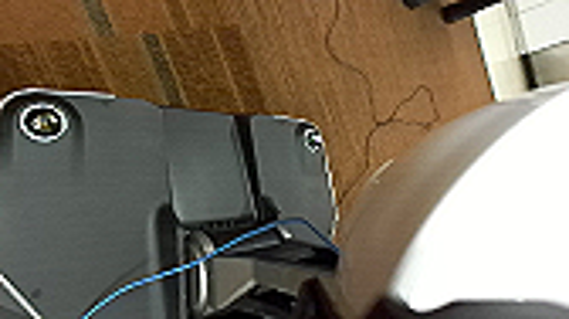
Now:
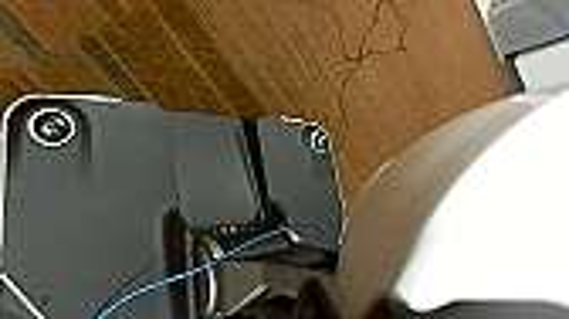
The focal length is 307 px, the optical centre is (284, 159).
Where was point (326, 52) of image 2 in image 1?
[353, 115]
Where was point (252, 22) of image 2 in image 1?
[293, 69]
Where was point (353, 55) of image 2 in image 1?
[379, 123]
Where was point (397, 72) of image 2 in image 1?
hidden
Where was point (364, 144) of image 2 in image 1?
hidden
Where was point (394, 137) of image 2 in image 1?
hidden
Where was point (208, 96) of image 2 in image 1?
hidden
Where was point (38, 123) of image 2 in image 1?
moved
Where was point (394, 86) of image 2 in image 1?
hidden
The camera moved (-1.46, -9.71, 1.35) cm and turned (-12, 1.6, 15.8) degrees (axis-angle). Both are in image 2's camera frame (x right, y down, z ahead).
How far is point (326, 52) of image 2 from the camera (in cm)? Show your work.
Same point in image 1: (353, 115)
Lens distortion: small
Corrected for the turn = (353, 115) rotated by (12, -1.6, -15.8) degrees = (324, 30)
Disparity in y = 30 - 52 = -22 px
Pixels from centre = 30 - 159 = -129 px
Depth = (focal length · move down - pixels from centre · move ahead) / disparity = (307 · (-9.71) - (-129) · 1.35) / (-22) = (-2980.97 - (-174.15)) / (-22) = -2806.82 / (-22) = 127.6 cm
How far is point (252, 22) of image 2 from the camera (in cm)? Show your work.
Same point in image 1: (293, 69)
Lens distortion: small
Corrected for the turn = (293, 69) rotated by (12, -1.6, -15.8) degrees = (248, -4)
Disparity in y = -4 - 22 = -26 px
Pixels from centre = -4 - 159 = -163 px
Depth = (focal length · move down - pixels from centre · move ahead) / disparity = (307 · (-9.71) - (-163) · 1.35) / (-26) = (-2980.97 - (-220.05)) / (-26) = -2760.92 / (-26) = 106.2 cm
